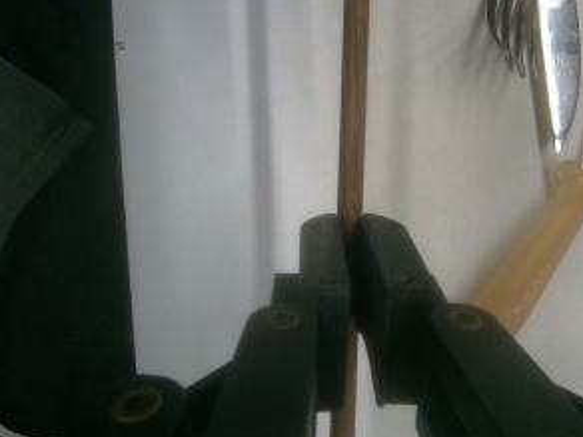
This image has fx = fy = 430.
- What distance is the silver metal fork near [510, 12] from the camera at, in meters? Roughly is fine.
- Its depth is about 0.16 meters.
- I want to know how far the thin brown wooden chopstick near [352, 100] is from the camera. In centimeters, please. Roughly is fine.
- It's roughly 9 centimeters from the lens.
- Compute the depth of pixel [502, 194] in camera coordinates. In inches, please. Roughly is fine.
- 6 inches from the camera.
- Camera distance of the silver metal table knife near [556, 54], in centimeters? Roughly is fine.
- Somewhere near 16 centimeters.
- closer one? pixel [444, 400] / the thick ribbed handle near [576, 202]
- Pixel [444, 400] is nearer.
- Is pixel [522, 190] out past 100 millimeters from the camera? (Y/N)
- Y
